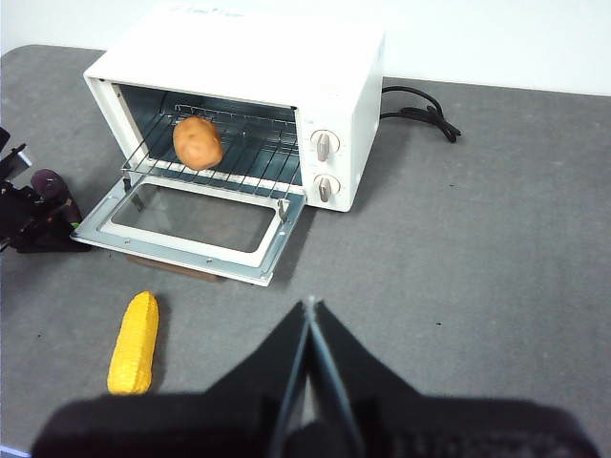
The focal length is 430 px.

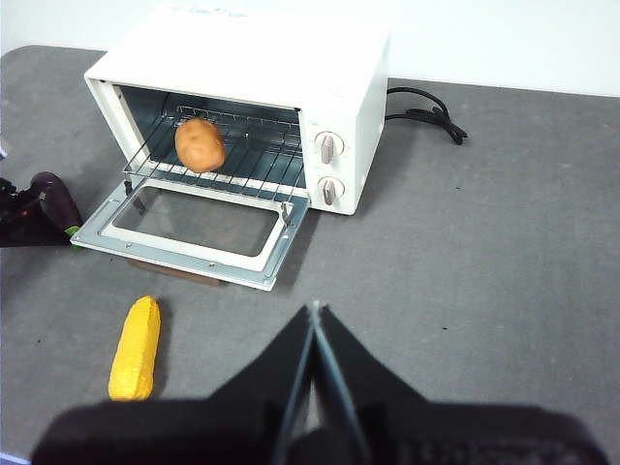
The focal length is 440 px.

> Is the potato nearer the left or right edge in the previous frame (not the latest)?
left
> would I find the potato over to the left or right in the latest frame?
left
